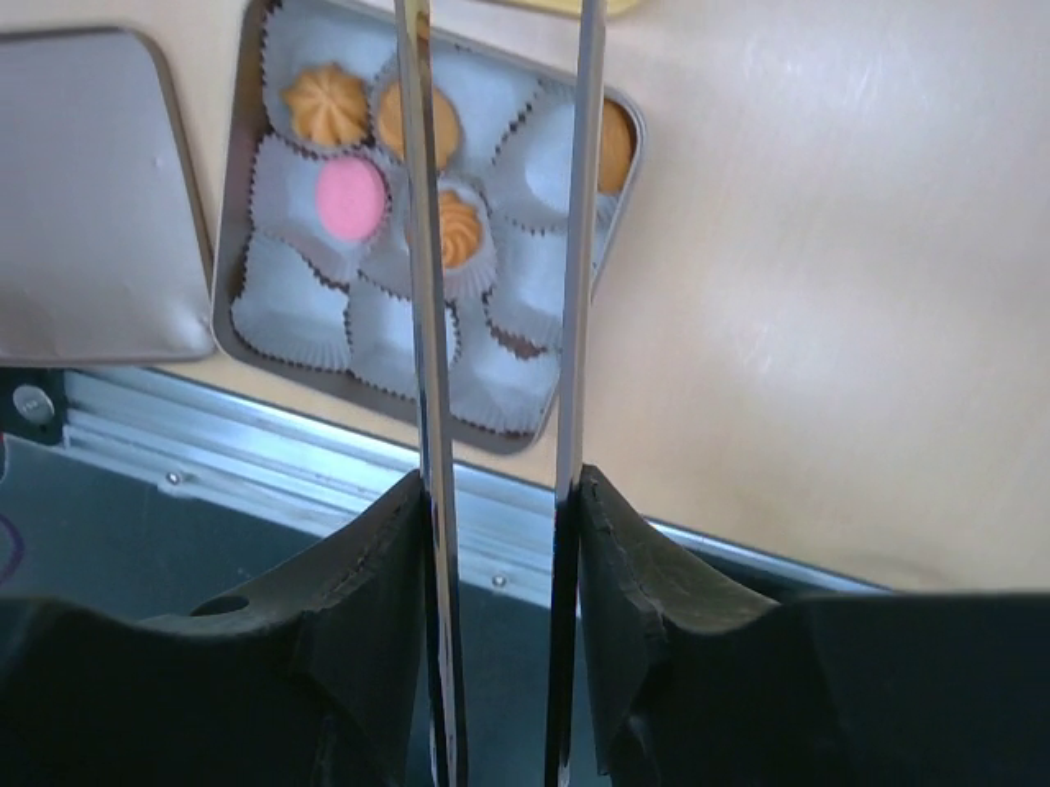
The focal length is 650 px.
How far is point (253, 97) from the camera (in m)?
0.310
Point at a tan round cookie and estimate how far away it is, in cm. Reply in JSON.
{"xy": [388, 123], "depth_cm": 30.9}
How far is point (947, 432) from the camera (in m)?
0.354
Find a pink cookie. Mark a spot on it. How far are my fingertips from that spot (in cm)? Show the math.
Where the fingertips would meet: at (505, 482), depth: about 14.9 cm
Pink cookie: at (351, 189), depth: about 33.5 cm
Ahead = object depth - fingertip depth = 33.5 - 14.9 = 18.6 cm
Right of the fingertips: about -8.6 cm
Down from the fingertips: about -12.8 cm
Distance = sqrt(ahead^2 + right^2 + down^2) = sqrt(18.6^2 + (-8.6)^2 + (-12.8)^2) = 24.2 cm
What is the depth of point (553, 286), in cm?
34.5
